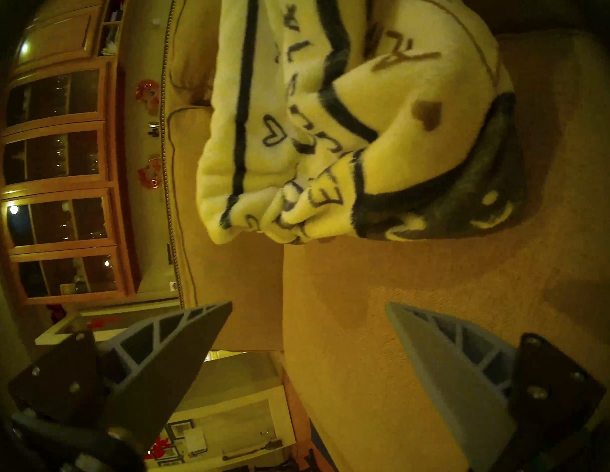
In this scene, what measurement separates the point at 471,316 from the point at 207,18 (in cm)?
64.6

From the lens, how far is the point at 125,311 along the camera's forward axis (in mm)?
1898

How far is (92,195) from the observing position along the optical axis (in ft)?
4.737

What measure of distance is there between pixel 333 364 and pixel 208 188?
0.275m

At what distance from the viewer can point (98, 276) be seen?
63.72 inches

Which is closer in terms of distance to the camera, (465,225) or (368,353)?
(465,225)

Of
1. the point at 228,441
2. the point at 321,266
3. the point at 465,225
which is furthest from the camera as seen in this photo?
the point at 228,441

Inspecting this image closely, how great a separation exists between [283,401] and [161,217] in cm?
266.1

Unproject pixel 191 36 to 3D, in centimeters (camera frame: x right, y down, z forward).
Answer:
(-23.5, -41.6, 43.3)

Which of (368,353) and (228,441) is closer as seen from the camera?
(368,353)

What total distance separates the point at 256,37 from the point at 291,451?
4.217 meters

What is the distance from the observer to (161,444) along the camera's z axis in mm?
2321

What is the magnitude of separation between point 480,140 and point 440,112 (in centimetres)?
2.9

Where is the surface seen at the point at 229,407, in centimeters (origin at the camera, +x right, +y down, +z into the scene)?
(-92.4, 208.9, 270.3)

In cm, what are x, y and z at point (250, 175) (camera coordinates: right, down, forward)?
(-5.2, -5.9, 23.3)

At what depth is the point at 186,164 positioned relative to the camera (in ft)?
1.658

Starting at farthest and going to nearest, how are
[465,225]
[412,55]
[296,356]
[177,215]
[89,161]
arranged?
1. [89,161]
2. [177,215]
3. [296,356]
4. [465,225]
5. [412,55]

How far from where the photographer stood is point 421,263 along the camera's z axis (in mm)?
186

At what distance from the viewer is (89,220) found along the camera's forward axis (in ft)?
4.965

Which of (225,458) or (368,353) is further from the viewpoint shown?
(225,458)

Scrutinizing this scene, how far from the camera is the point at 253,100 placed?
21.7cm

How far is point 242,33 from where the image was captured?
206mm

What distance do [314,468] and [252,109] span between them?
10.993 feet
